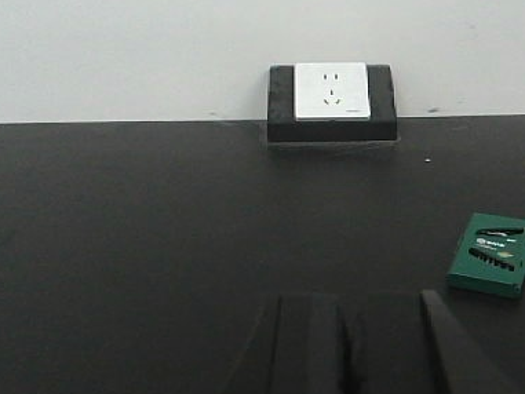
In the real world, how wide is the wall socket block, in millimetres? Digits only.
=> 141
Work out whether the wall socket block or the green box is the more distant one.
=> wall socket block
